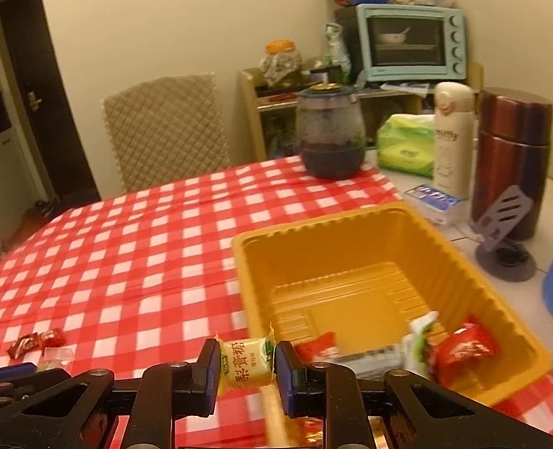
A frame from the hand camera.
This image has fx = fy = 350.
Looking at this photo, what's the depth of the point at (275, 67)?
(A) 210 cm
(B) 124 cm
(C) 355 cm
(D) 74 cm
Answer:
(B)
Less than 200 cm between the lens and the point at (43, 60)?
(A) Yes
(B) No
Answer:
(B)
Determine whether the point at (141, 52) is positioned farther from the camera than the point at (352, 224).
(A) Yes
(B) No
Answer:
(A)
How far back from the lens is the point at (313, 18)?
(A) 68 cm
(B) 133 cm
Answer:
(B)
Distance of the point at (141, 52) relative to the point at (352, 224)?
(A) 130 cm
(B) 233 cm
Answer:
(A)
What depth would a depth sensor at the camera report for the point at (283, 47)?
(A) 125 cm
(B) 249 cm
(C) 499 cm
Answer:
(A)
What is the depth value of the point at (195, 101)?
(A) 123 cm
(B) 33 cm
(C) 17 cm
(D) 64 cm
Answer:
(A)
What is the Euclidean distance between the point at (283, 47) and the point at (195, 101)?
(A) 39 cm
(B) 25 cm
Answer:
(A)
